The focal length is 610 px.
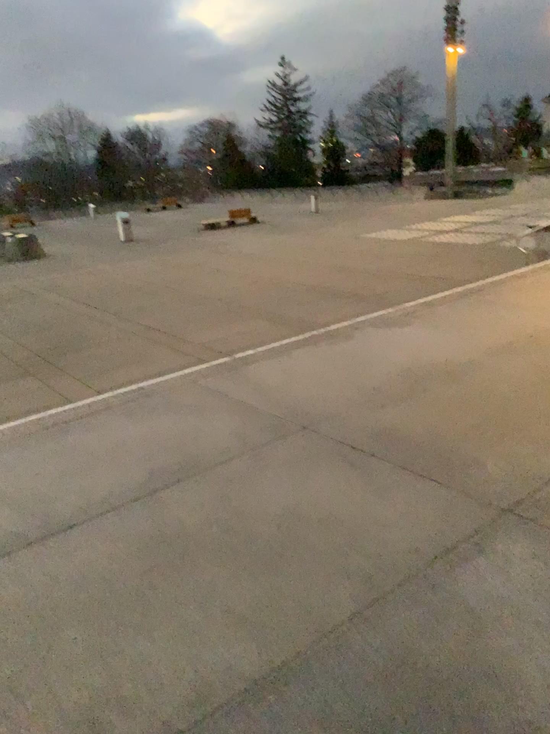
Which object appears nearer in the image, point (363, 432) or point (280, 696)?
point (280, 696)

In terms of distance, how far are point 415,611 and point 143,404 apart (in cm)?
282

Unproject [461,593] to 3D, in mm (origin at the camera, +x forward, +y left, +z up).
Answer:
(2270, -699, -874)

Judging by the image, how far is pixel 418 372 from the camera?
183 inches

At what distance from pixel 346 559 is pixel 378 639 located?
0.46 m

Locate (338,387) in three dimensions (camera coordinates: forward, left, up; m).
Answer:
(4.53, -0.48, -0.21)

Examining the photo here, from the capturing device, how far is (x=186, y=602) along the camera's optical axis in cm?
237

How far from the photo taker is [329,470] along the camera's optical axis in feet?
10.8

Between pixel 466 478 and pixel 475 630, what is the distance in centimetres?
107

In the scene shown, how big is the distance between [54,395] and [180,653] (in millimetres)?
3211

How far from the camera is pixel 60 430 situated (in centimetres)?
419

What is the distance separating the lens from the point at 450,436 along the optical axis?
3.56 m

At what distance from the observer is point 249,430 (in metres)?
3.90

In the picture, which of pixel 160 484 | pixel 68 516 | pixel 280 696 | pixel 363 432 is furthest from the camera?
pixel 363 432

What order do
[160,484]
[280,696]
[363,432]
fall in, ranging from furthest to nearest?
1. [363,432]
2. [160,484]
3. [280,696]

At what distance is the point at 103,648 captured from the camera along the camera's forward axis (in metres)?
2.18

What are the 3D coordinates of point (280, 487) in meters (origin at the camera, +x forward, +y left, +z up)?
(3.17, -0.04, -0.67)

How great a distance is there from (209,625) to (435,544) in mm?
999

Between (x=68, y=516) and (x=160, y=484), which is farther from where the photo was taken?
(x=160, y=484)

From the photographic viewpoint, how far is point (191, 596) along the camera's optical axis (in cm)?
240

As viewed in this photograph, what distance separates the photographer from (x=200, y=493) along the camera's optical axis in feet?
10.4

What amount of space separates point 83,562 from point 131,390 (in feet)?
7.56
